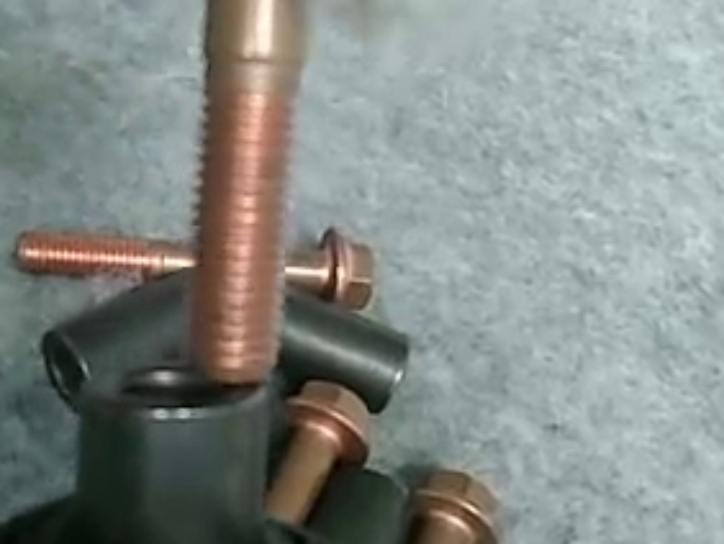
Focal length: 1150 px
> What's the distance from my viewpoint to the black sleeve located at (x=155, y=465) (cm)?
10.5 centimeters
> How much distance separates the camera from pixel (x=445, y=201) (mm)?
282 millimeters
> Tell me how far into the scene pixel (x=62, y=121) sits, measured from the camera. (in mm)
256 millimeters
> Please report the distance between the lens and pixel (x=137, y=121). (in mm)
264 millimeters
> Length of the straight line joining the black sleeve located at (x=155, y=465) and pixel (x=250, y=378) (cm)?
1.3 centimeters
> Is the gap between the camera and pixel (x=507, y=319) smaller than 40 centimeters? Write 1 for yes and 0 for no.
1
